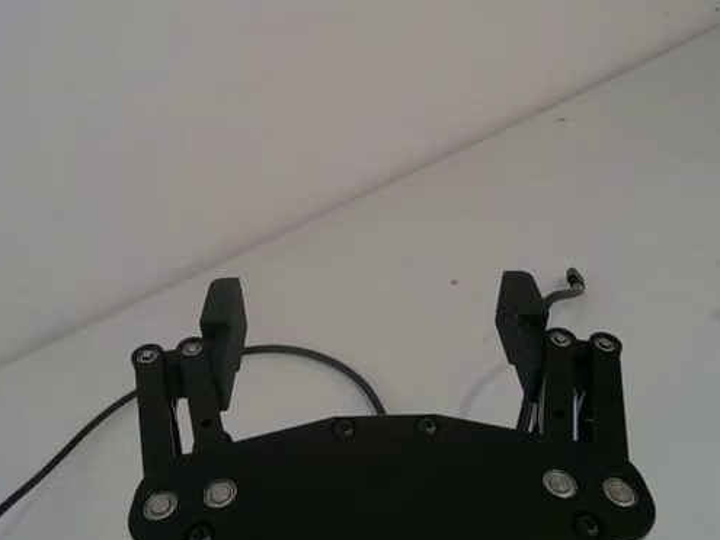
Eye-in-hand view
Could you work out the distance between point <453, 520> and point <249, 361>?
(A) 126.4 cm (B) 14.8 cm (C) 30.2 cm (D) 61.8 cm
(C) 30.2 cm
Report the depth value at point <568, 223>.
(A) 43.6 cm (B) 62.5 cm (C) 30.4 cm (D) 21.2 cm
(A) 43.6 cm
How far back from the lens is point <285, 44>?
(A) 79.3 cm (B) 45.0 cm (C) 25.6 cm
(B) 45.0 cm
Point <370, 328> further away than point <453, 520>?
(A) Yes (B) No
(A) Yes
